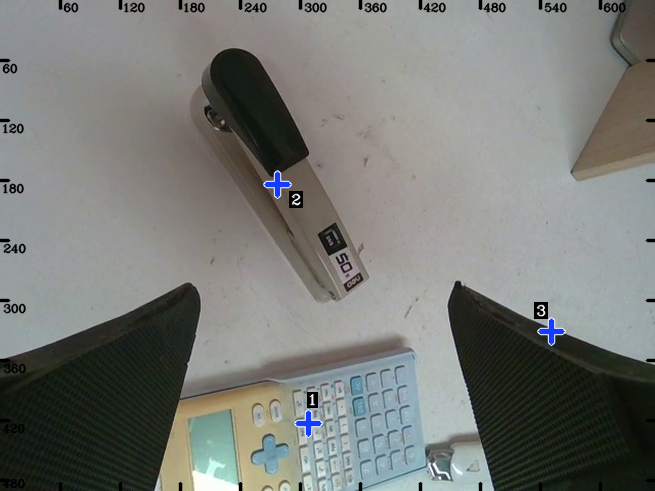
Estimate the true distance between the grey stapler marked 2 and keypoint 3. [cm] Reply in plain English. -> About 14.7 cm, straight-line.
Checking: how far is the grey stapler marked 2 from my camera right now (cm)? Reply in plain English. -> It's roughly 20.9 cm from the lens.
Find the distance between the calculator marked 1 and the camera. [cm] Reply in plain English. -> It's about 23.5 cm away.
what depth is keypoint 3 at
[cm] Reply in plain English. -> It's about 9.9 cm away.
